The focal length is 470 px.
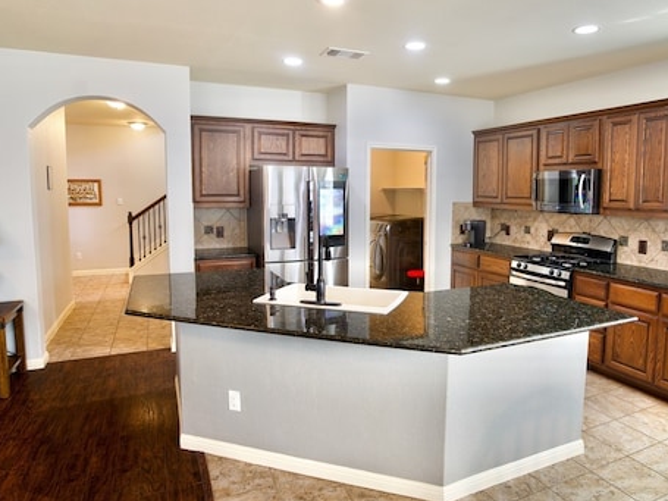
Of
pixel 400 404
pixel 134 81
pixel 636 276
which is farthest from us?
pixel 134 81

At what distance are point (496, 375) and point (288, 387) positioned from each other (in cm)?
109

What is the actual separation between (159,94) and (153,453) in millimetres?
2887

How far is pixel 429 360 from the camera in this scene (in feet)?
7.45

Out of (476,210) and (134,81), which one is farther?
(476,210)

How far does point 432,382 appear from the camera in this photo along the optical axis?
227 centimetres

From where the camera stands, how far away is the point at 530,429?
2519 millimetres

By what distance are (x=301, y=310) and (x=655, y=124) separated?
10.1 ft

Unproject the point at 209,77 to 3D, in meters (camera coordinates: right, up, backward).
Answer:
(-1.19, 1.67, -4.61)

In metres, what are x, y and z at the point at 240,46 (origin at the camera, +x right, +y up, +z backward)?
(-0.70, 1.55, -3.58)

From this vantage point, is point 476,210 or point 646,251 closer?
point 646,251

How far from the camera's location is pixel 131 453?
114 inches

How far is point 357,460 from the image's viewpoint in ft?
8.17

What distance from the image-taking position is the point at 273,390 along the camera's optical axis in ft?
8.58

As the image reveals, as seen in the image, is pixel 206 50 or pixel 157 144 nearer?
pixel 206 50

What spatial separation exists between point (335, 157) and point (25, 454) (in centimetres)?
356

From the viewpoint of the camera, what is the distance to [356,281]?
16.8ft

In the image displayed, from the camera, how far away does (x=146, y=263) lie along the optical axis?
285 inches

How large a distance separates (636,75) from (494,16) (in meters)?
1.97

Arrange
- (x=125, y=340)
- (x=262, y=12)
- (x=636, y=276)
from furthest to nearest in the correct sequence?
(x=125, y=340) → (x=636, y=276) → (x=262, y=12)

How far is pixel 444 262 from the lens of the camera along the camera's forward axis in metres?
5.52

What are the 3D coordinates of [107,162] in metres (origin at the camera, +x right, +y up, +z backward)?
(-3.74, 1.49, -8.21)

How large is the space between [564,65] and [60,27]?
381 cm
